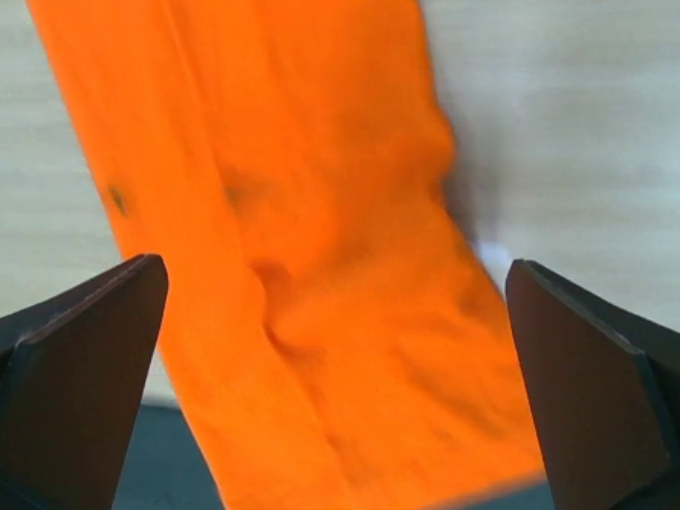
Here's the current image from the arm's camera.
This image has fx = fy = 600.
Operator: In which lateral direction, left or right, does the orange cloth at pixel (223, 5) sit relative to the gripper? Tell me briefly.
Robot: Should be left.
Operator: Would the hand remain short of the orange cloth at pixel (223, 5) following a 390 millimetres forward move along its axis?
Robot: no
